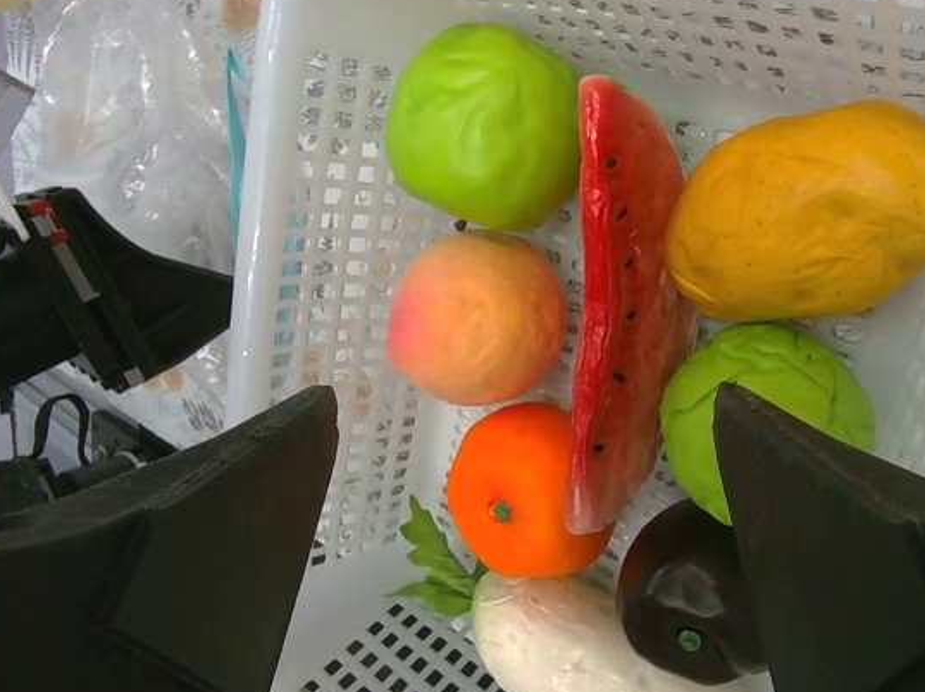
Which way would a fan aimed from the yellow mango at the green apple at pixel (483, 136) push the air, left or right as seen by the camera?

left

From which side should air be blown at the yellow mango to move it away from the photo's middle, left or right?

left

